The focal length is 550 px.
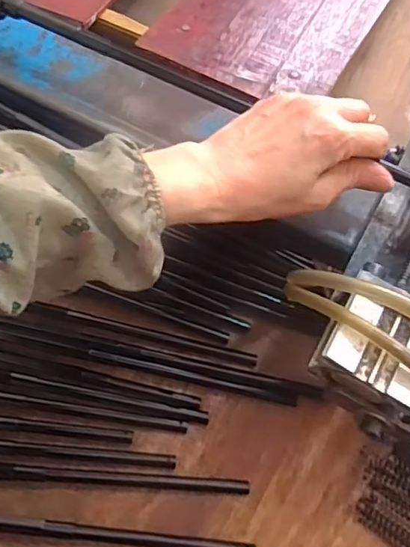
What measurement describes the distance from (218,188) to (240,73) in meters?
0.192

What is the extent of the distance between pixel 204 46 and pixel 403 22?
0.237 metres

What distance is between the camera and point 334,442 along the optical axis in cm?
44.0

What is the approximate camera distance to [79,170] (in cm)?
26.6

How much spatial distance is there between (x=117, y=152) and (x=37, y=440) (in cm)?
25.3

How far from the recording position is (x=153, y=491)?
0.430 meters

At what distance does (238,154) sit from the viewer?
315 millimetres

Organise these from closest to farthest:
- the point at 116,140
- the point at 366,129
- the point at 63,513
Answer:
the point at 116,140 < the point at 366,129 < the point at 63,513

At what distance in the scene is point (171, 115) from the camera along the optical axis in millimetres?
433

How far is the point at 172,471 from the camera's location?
0.433 metres

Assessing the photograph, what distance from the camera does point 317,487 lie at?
43.4 centimetres

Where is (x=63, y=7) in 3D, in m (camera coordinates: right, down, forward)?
(-0.132, -0.247, 0.479)

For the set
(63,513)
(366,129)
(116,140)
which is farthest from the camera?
(63,513)

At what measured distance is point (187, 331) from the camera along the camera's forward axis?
461 millimetres

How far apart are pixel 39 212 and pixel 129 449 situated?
0.243 meters

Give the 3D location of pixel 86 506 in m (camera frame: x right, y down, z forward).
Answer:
(-0.087, 0.165, 0.424)

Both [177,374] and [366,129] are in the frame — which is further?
[177,374]

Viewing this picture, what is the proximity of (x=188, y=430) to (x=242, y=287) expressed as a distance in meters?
0.115

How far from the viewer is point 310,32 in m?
0.489

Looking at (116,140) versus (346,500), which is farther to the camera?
(346,500)

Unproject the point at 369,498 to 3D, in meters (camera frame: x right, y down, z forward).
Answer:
(0.115, 0.156, 0.437)

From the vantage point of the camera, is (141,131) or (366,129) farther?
(141,131)
